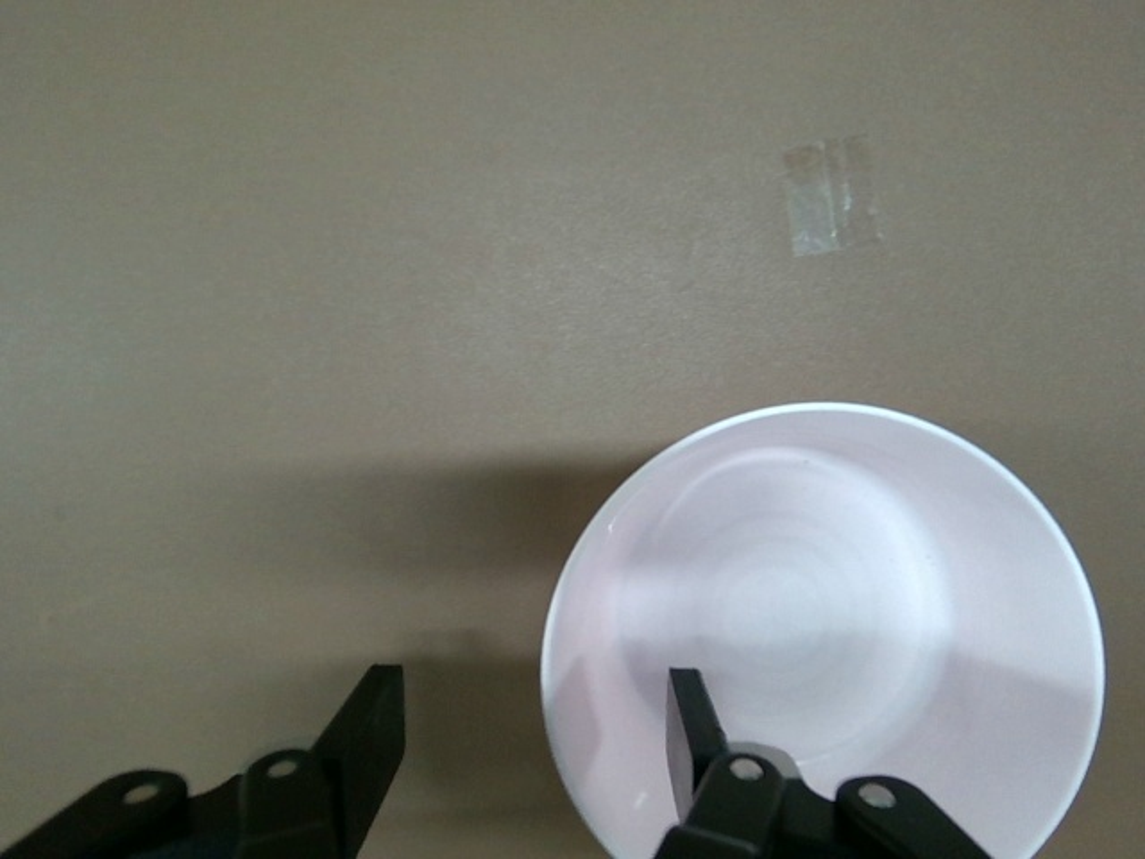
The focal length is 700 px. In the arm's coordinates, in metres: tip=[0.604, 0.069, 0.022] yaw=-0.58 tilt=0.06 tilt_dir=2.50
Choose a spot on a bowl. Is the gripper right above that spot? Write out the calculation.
Bowl: pixel (822, 609)
Going straight down, the gripper lands at: (537, 689)
Gap right in the picture: about 0.076 m
Gap up in the picture: about 0.010 m
Picture right, in the arm's axes = (cos(yaw), sin(yaw)) = (cos(-0.58), sin(-0.58)) = (0.836, -0.548)
Picture up, in the arm's axes = (-sin(yaw), cos(yaw)) = (0.548, 0.836)
Move = gap right * picture right + gap up * picture up = 0.076 * (0.836, -0.548) + 0.010 * (0.548, 0.836) = (0.069, -0.033) m
New position = tip + move = (0.604, 0.069) + (0.069, -0.033) = (0.673, 0.036) m
Distance to move = sqrt(0.069^2 + (-0.033)^2) = 0.076 m
Lined up (within 0.02 m)? 0.076 >= 0.02, so no
